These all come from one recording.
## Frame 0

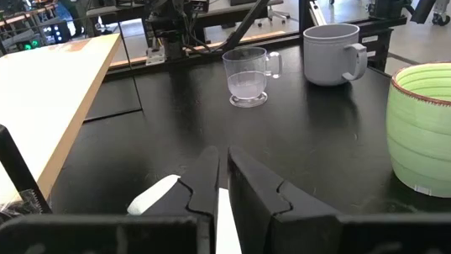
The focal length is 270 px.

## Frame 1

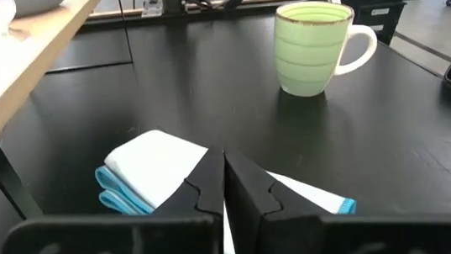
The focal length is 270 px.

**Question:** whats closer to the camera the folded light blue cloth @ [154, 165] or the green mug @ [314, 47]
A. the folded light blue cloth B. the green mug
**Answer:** A

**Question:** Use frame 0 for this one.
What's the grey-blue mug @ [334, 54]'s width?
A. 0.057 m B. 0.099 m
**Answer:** B

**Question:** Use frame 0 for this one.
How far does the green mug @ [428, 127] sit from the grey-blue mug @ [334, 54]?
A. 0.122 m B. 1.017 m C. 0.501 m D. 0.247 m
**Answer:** D

